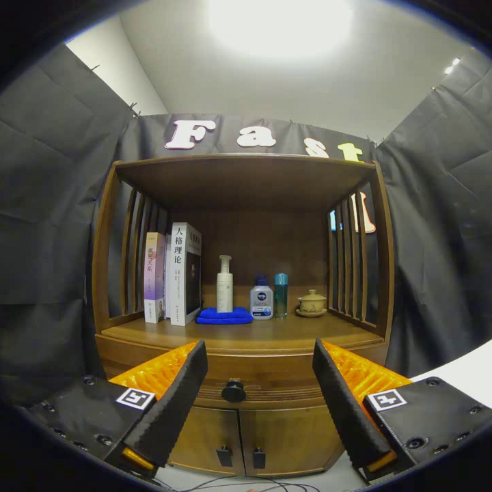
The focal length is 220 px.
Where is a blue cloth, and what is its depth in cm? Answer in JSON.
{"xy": [208, 318], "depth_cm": 49.5}
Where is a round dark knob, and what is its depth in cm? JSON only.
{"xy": [231, 393], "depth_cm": 26.5}
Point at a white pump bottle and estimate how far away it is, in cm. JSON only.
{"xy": [225, 277], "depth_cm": 58.0}
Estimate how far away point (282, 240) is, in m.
0.72
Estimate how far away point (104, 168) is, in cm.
85.8
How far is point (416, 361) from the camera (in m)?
0.83
